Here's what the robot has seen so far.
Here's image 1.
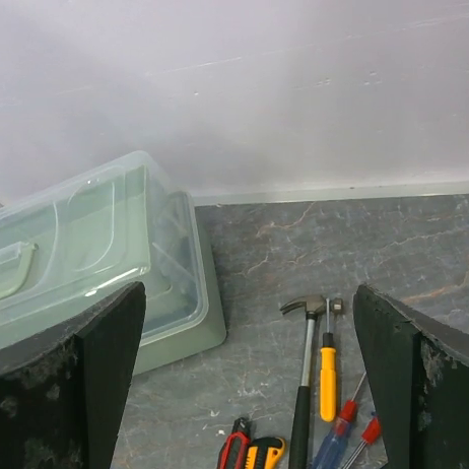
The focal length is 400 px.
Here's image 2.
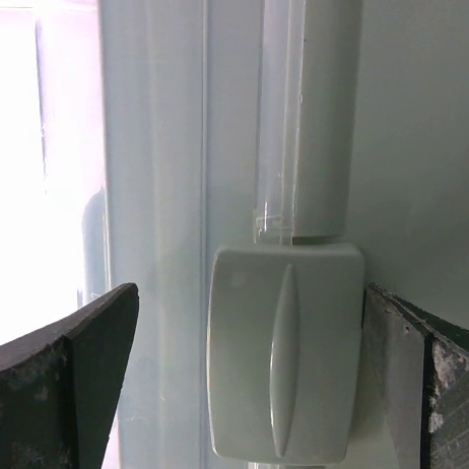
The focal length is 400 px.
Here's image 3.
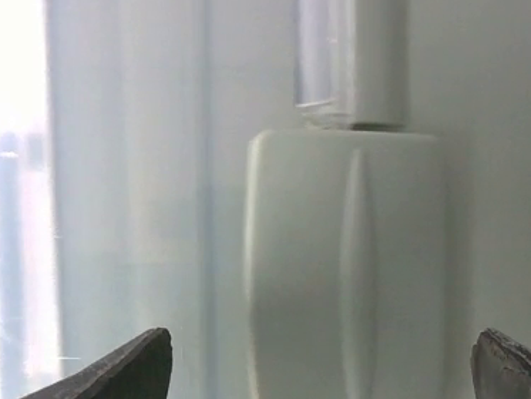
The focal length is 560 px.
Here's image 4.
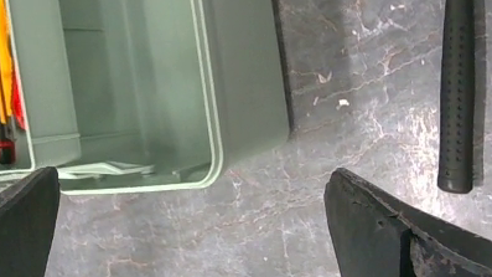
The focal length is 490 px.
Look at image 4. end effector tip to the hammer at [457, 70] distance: 9 in.
